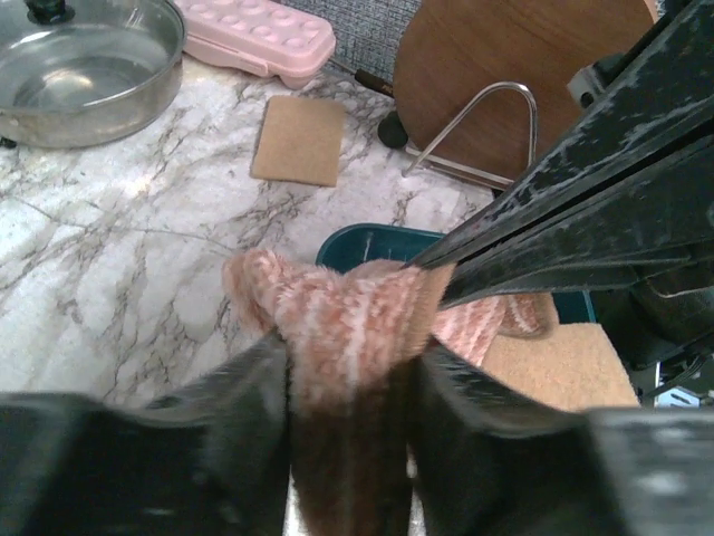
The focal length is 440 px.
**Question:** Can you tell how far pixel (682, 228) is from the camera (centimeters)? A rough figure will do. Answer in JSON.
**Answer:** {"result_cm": 9}

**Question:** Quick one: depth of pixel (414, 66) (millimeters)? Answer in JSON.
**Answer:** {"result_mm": 447}

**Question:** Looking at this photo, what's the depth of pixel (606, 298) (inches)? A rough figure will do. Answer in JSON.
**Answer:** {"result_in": 17}

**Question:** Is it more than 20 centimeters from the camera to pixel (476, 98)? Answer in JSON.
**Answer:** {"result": true}

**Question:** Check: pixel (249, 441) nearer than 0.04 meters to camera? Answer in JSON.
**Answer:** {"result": false}

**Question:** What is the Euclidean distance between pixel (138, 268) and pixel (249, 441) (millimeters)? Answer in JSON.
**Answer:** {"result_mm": 411}

